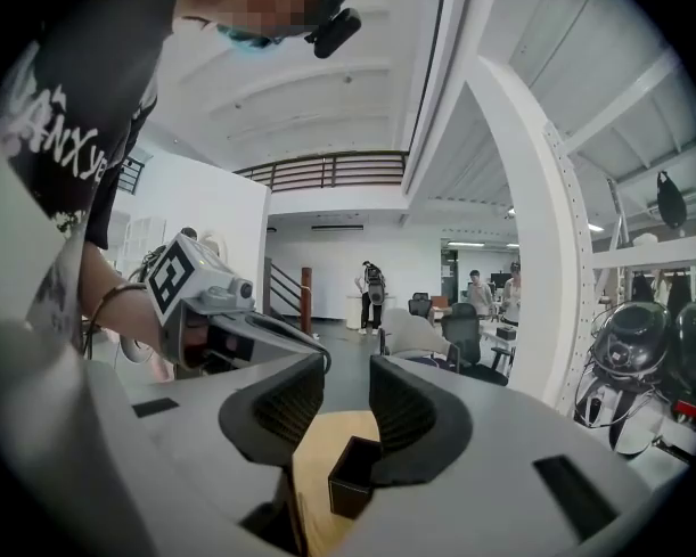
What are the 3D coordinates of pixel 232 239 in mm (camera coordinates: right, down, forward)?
(-1246, -416, 1631)

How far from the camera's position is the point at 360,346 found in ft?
9.099

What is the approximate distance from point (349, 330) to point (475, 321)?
2464 millimetres

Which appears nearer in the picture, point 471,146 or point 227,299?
point 227,299

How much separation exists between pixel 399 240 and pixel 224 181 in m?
3.598

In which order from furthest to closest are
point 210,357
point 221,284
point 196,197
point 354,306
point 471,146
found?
point 354,306
point 196,197
point 471,146
point 221,284
point 210,357

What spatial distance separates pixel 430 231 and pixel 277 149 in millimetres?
6218

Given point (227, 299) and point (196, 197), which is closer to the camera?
point (227, 299)

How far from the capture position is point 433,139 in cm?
138.3

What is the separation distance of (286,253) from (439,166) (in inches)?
149.50

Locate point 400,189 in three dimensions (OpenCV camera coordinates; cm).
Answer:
(97.7, -164.9, 290.5)

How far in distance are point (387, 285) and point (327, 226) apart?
206.0 cm

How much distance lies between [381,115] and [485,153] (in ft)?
13.109

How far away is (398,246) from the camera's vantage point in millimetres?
3983

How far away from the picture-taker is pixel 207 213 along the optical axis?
1624 millimetres

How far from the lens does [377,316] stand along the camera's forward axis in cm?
359.1

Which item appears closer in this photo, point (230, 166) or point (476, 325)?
point (476, 325)

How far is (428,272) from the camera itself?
389.5 centimetres

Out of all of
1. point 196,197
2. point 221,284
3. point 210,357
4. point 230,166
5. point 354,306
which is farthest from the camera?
point 230,166

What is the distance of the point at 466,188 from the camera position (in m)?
2.352

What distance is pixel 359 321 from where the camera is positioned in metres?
3.733

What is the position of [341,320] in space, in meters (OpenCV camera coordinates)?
(-0.166, 1.027, 4.111)

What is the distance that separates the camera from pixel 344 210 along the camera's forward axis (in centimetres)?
308.9
